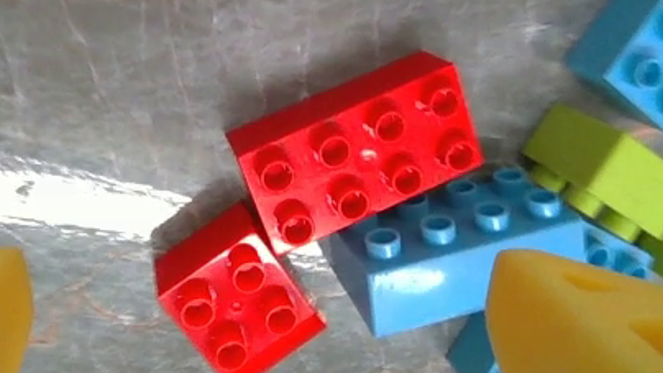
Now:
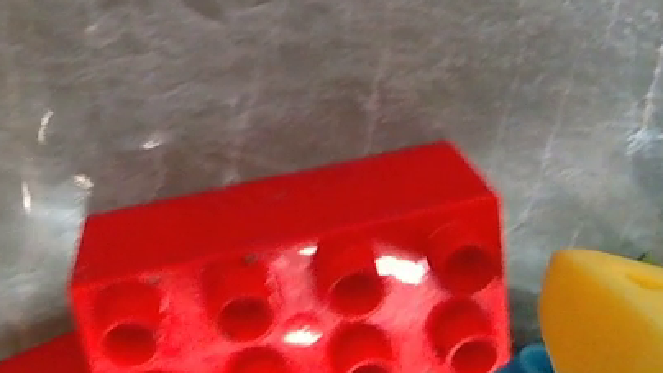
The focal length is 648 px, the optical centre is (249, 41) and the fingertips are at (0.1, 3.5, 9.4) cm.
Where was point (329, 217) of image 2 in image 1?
[369, 95]
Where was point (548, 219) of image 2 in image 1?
[491, 89]
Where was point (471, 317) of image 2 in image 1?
[455, 136]
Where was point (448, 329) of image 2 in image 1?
[445, 145]
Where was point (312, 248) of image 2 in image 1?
[364, 111]
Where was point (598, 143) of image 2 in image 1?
[507, 38]
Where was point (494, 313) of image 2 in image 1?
[467, 131]
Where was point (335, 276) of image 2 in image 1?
[379, 124]
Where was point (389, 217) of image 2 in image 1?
[401, 87]
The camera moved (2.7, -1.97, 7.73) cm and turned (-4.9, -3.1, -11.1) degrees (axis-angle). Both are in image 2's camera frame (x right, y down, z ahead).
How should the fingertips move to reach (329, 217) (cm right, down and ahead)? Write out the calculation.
In image 1: (369, 95)
Lens distortion: small
Corrected for the turn = (369, 95) rotated by (4.9, 3.1, 11.1) degrees = (397, 66)
Shift in y = 66 - 217 = -151 px
Pixels from centre = 66 - 41 = 25 px
Depth = (focal length * move down - pixels from centre * move ahead) / shift = (648 * (-1.97) - 25 * 7.73) / (-151) = (-1276.56 - 193.25) / (-151) = -1469.81 / (-151) = 9.7 cm
Right of the camera = (x - centre x) * depth / focal length = (329 - 249) * 9.7 / 648 = 1.2 cm
Down from the camera = (y - centre y) * depth / focal length = (217 - 41) * 9.7 / 648 = 2.6 cm
From the fingertips = (right, down, depth) - fingertips = (1.2, 2.6, 9.7) - (0.1, 3.5, 9.4) = (1.1, -0.9, 0.3) cm
Between the fingers? maybe
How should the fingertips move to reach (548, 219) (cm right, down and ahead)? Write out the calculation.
In image 1: (491, 89)
Lens distortion: small
Corrected for the turn = (491, 89) rotated by (4.9, 3.1, 11.1) degrees = (521, 84)
Shift in y = 84 - 219 = -135 px
Pixels from centre = 84 - 41 = 43 px
Depth = (focal length * move down - pixels from centre * move ahead) / shift = (648 * (-1.97) - 43 * 7.73) / (-135) = (-1276.56 - 332.39) / (-135) = -1608.95 / (-135) = 11.9 cm
Right of the camera = (x - centre x) * depth / focal length = (548 - 249) * 11.9 / 648 = 5.5 cm
Down from the camera = (y - centre y) * depth / focal length = (219 - 41) * 11.9 / 648 = 3.3 cm
From the fingertips = (right, down, depth) - fingertips = (5.5, 3.3, 11.9) - (0.1, 3.5, 9.4) = (5.4, -0.2, 2.5) cm
Between the fingers? no
